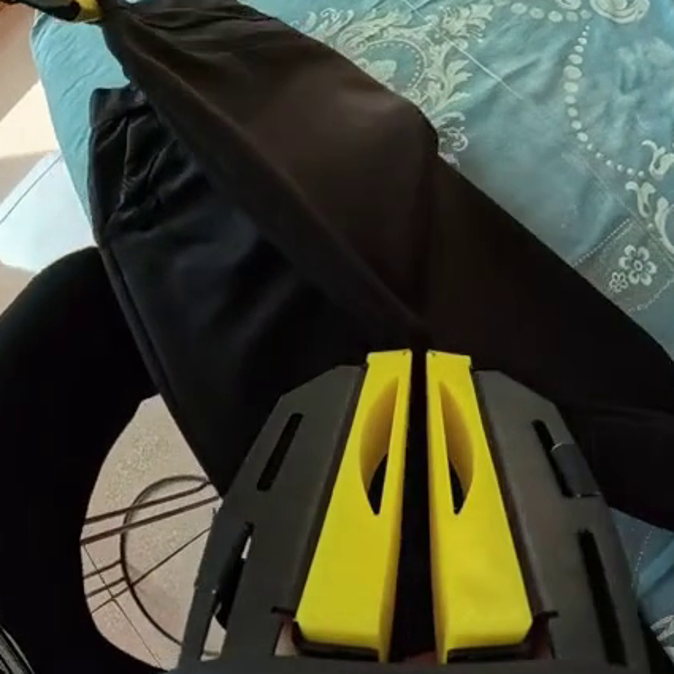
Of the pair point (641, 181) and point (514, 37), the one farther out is point (514, 37).
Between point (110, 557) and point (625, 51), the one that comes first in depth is point (625, 51).
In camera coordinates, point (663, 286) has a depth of 319 mm.
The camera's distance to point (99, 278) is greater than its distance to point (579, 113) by 71 mm.
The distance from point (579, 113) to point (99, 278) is 513 mm.
